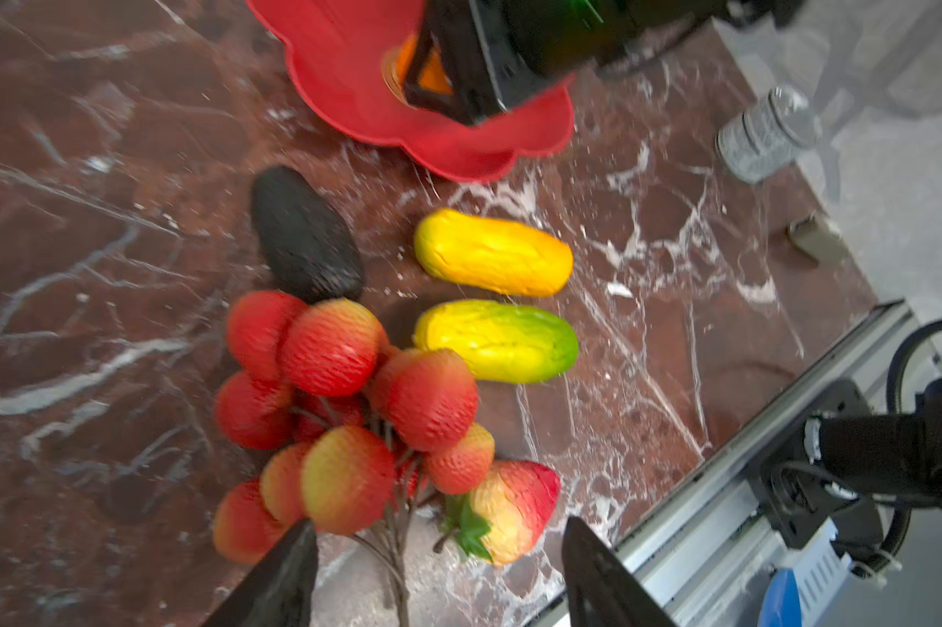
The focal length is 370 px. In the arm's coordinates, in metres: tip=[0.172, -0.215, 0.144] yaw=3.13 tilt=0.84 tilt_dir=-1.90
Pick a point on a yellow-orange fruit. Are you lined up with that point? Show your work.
Yellow-orange fruit: pixel (494, 251)
Where the gripper would land, going straight down: (387, 513)
Gap right in the image ≈ 0.077 m
Gap up in the image ≈ 0.144 m
Image right, in the arm's axes = (cos(yaw), sin(yaw)) = (cos(3.13), sin(3.13)) = (-1.000, 0.012)
Image up, in the arm's axes = (-sin(yaw), cos(yaw)) = (-0.012, -1.000)
Move = gap right × image right + gap up × image up = 0.077 × (-1.000, 0.012) + 0.144 × (-0.012, -1.000) = (-0.079, -0.143) m
Goal = tip + move = (0.172, -0.215) + (-0.079, -0.143) = (0.093, -0.358) m
Length of the move = √((-0.079)² + (-0.143)²) = 0.163 m
Lined up (within 0.02 m)? 0.163 ≥ 0.02, so no
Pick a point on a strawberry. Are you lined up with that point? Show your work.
Strawberry: pixel (516, 510)
Where the gripper would land, going straight down: (387, 513)
Gap right in the image ≈ 0.077 m
Gap up in the image ≈ -0.006 m
Image right, in the arm's axes = (cos(yaw), sin(yaw)) = (cos(3.13), sin(3.13)) = (-1.000, 0.012)
Image up, in the arm's axes = (-sin(yaw), cos(yaw)) = (-0.012, -1.000)
Move = gap right × image right + gap up × image up = 0.077 × (-1.000, 0.012) + (-0.006) × (-0.012, -1.000) = (-0.077, 0.007) m
Goal = tip + move = (0.172, -0.215) + (-0.077, 0.007) = (0.095, -0.208) m
Length of the move = √((-0.077)² + 0.007²) = 0.077 m
Lined up (within 0.02 m)? 0.077 ≥ 0.02, so no
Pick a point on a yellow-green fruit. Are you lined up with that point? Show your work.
Yellow-green fruit: pixel (496, 342)
Where the gripper would land, going straight down: (387, 513)
Gap right in the image ≈ 0.072 m
Gap up in the image ≈ 0.082 m
Image right, in the arm's axes = (cos(yaw), sin(yaw)) = (cos(3.13), sin(3.13)) = (-1.000, 0.012)
Image up, in the arm's axes = (-sin(yaw), cos(yaw)) = (-0.012, -1.000)
Move = gap right × image right + gap up × image up = 0.072 × (-1.000, 0.012) + 0.082 × (-0.012, -1.000) = (-0.073, -0.081) m
Goal = tip + move = (0.172, -0.215) + (-0.073, -0.081) = (0.099, -0.296) m
Length of the move = √((-0.073)² + (-0.081)²) = 0.109 m
Lined up (within 0.02 m)? 0.109 ≥ 0.02, so no
